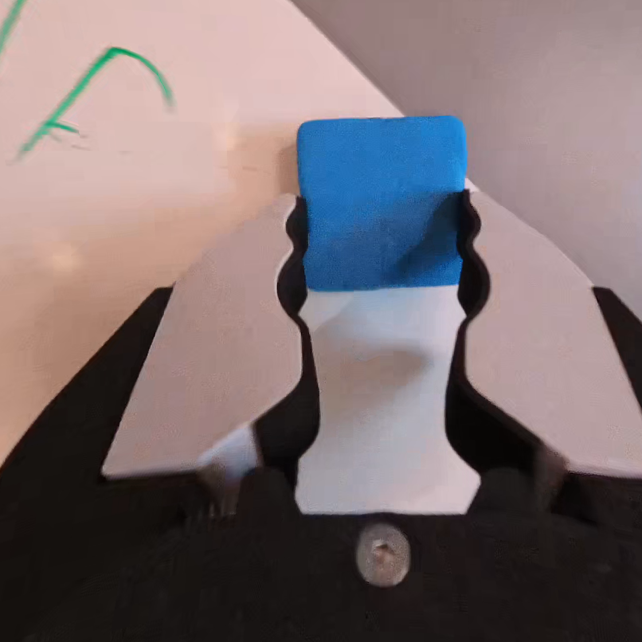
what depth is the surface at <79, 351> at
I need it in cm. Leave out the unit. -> 17.3
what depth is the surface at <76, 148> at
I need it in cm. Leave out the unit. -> 15.5
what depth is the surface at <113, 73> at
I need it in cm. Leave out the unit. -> 14.8
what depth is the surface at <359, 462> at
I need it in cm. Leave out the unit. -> 17.2
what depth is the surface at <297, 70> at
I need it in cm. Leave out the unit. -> 14.1
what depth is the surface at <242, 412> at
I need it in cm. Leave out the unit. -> 7.5
